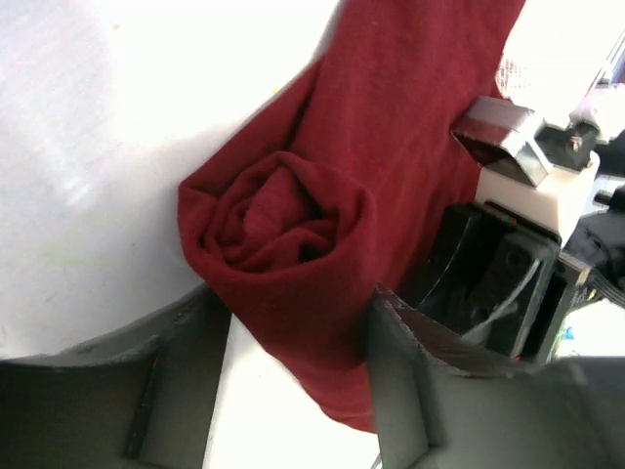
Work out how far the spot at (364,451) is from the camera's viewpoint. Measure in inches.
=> 12.4 inches
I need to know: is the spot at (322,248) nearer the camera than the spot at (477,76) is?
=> Yes
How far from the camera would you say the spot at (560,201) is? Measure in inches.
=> 7.3 inches
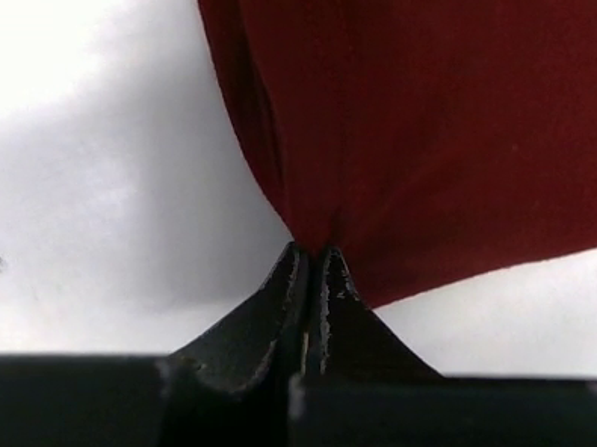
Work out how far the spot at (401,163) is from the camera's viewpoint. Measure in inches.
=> 5.6 inches
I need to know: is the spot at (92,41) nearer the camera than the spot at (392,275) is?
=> Yes
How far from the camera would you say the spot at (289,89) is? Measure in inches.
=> 5.2 inches
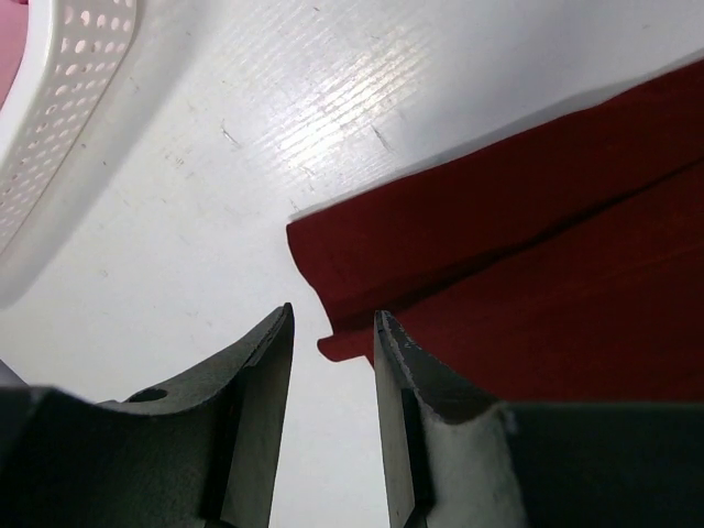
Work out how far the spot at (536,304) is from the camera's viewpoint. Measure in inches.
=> 9.7 inches
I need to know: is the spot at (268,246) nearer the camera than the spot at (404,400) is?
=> No
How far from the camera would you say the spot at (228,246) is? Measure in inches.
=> 10.7 inches
